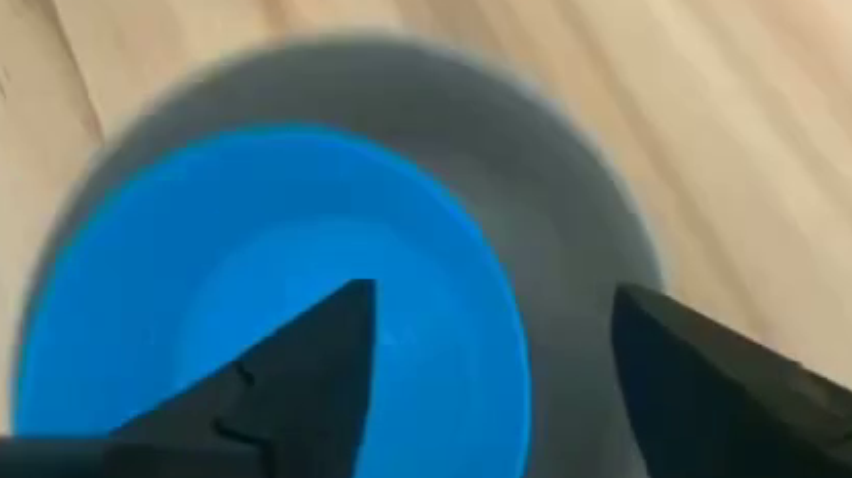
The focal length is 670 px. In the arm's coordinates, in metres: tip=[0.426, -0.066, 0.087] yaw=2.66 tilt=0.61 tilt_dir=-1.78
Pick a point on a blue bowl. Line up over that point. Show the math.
Blue bowl: pixel (282, 210)
Spot straight below the gripper: (538, 326)
Error right in the image ≈ -0.064 m
Error up in the image ≈ 0.029 m
Image right, in the arm's axes = (cos(yaw), sin(yaw)) = (cos(2.66), sin(2.66)) = (-0.886, 0.463)
Image up, in the arm's axes = (-sin(yaw), cos(yaw)) = (-0.463, -0.886)
Move = error right × image right + error up × image up = -0.064 × (-0.886, 0.463) + 0.029 × (-0.463, -0.886) = (0.043, -0.055) m
Target = tip + move = (0.426, -0.066) + (0.043, -0.055) = (0.469, -0.121) m
Distance to move = √(0.043² + (-0.055)²) = 0.070 m
Already lined up (within 0.02 m)? 0.070 ≥ 0.02, so no
